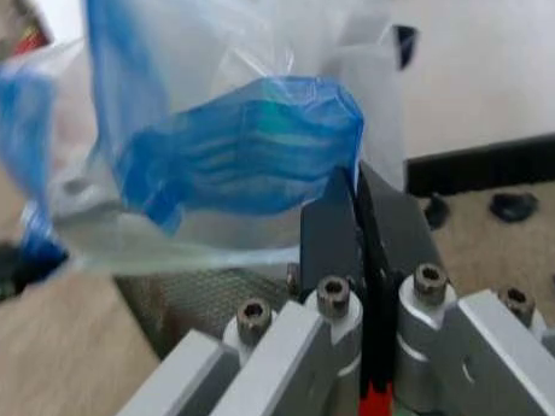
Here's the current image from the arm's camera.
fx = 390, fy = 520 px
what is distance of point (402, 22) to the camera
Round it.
0.49 m, roughly.
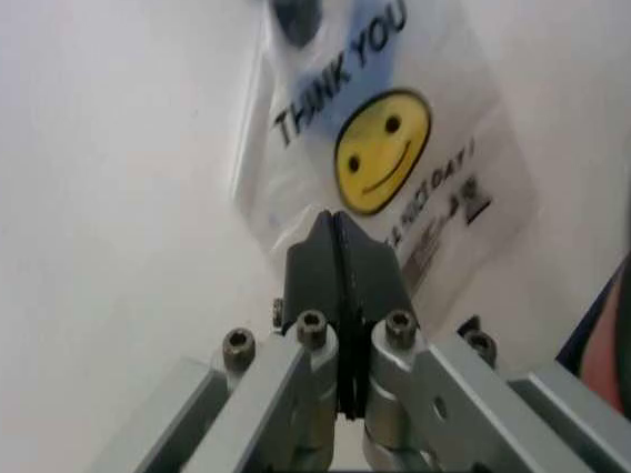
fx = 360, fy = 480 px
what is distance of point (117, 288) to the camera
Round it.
0.34 m, roughly.
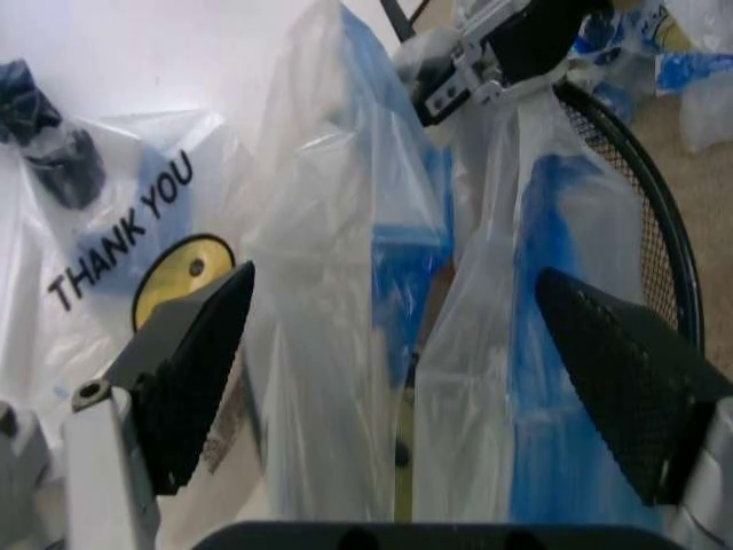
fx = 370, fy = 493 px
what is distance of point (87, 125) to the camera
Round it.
0.37 m, roughly.
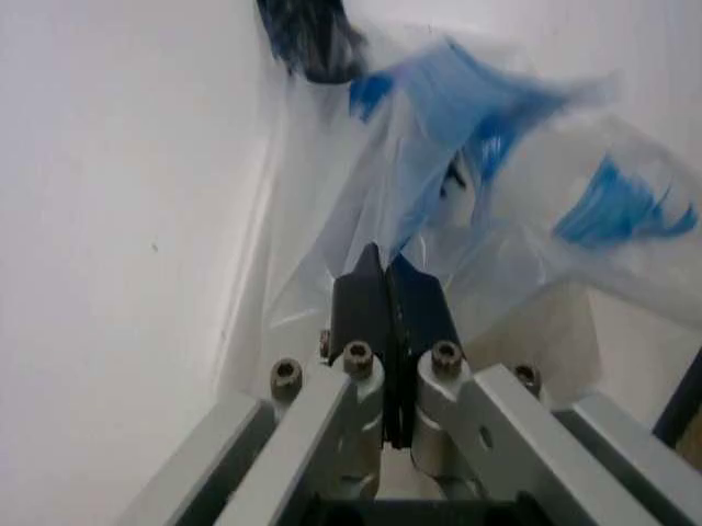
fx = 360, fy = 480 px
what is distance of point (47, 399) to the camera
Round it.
0.19 m, roughly.
